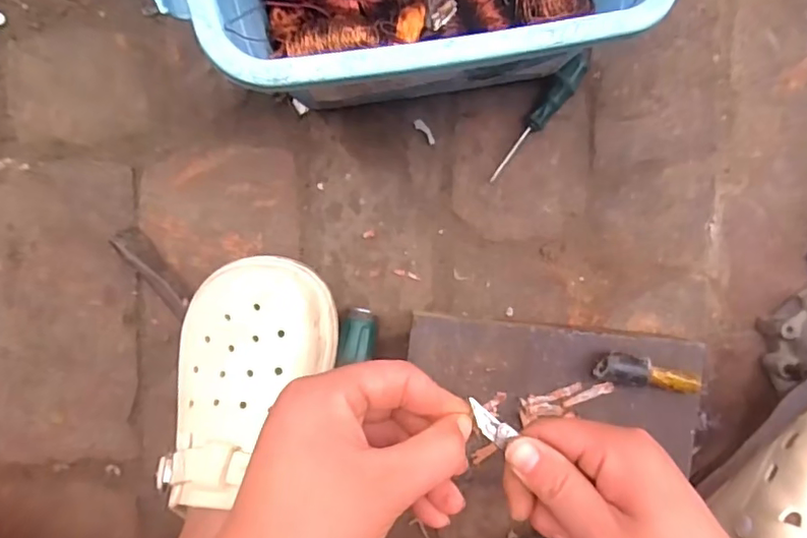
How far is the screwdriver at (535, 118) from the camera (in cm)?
46.3
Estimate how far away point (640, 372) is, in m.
0.409
